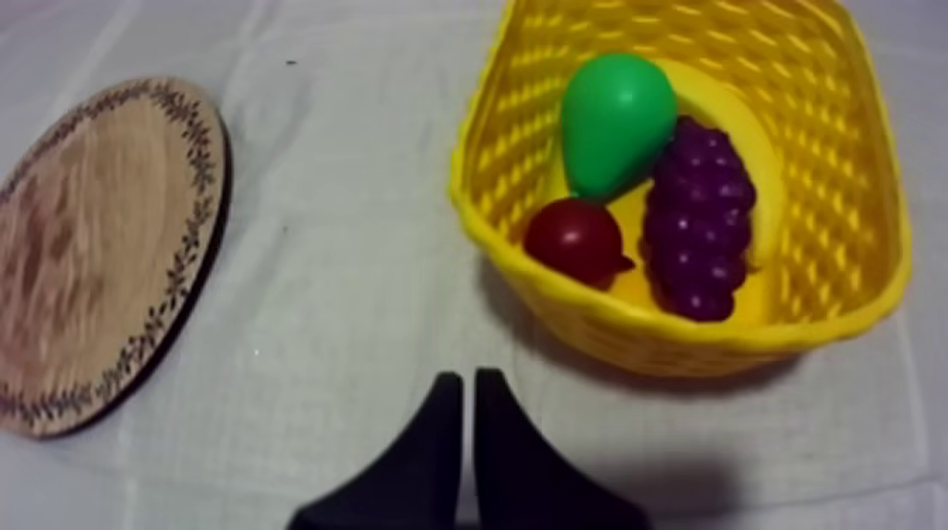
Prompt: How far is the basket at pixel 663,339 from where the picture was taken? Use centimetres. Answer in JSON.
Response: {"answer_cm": 16.1}

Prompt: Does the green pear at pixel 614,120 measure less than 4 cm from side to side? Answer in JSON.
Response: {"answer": false}

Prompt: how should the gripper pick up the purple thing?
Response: close the fingers gently across its narrower middle and lift it straight up.

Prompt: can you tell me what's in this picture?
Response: a yellow woven-look basket holding toy fruit sits on a white cloth next to a round wooden board with a leafy border, with dark gripper fingers at the bottom.

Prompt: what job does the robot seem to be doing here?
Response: it looks like it's moving toy fruit into or out of a container.

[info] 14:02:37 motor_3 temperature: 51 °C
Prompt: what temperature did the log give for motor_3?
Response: 51 °C

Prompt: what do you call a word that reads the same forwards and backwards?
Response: it's called a palindrome.

